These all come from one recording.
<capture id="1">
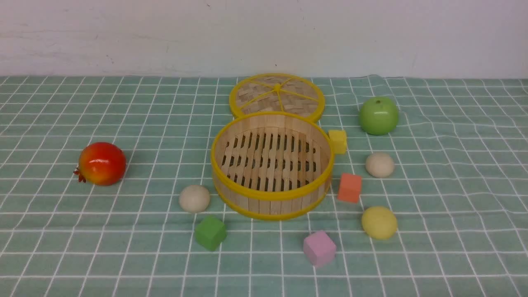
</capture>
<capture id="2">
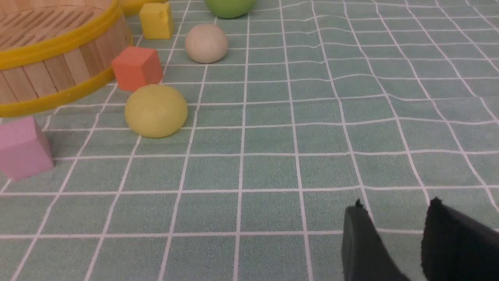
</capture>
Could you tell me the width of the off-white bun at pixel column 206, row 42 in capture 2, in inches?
approximately 2.0 in
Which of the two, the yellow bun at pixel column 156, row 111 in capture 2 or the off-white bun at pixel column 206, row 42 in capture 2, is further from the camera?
the off-white bun
